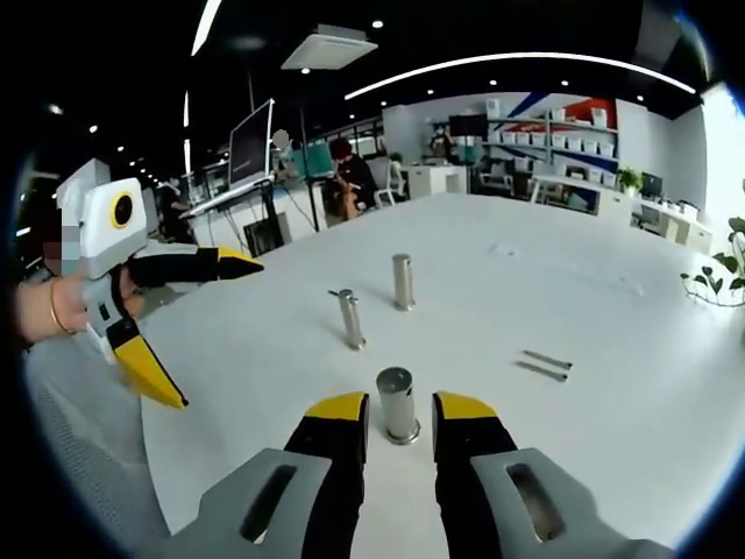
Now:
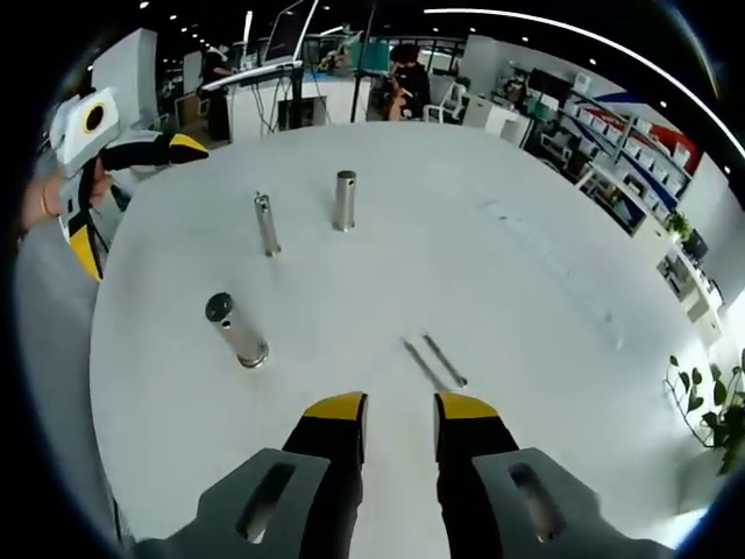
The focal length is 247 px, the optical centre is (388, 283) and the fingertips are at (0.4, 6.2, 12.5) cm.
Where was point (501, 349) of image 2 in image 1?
[576, 335]
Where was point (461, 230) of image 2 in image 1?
[491, 274]
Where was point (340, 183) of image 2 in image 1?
[397, 266]
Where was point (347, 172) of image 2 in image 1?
[401, 255]
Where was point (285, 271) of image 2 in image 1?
[382, 355]
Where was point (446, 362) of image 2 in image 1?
[550, 360]
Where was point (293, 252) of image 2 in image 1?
[379, 338]
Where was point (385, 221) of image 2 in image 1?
[435, 291]
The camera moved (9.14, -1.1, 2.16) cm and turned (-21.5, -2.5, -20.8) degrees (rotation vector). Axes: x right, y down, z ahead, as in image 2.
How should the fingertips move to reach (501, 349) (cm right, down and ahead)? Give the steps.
Match in image 1: (576, 335)
Lens distortion: too large to triangulate
Depth ≈ 19.5 cm
Right of the camera ≈ 9.8 cm
Down from the camera ≈ 5.8 cm
Offset = (right, down, depth) − fingertips = (9.8, 5.8, 19.5) − (0.4, 6.2, 12.5) = (9.4, -0.4, 7.0) cm
Would the fingertips close on that exact spot? no
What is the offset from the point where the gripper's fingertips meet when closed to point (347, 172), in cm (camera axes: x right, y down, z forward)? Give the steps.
Match in image 1: (401, 255)
Lens distortion: small
Without the rotation = (401, 255) rotated by (21.5, 2.5, 20.8) degrees = (442, 164)
Disparity in x = 442 − 347 = 95 px
Pixels from centre = 442 − 388 = 54 px
Depth = (focal length × move right − pixels from centre × move ahead) ÷ disparity = (247 × 9.14 − 54 × 2.16) ÷ 95 = (2257.58 − 116.64) ÷ 95 = 2140.94 ÷ 95 = 22.5 cm
Right of the camera ≈ -4.1 cm
Down from the camera ≈ -11.0 cm
Offset = (right, down, depth) − fingertips = (-4.1, -11.0, 22.5) − (0.4, 6.2, 12.5) = (-4.5, -17.2, 10.0) cm
Would the fingertips close on that exact spot? no
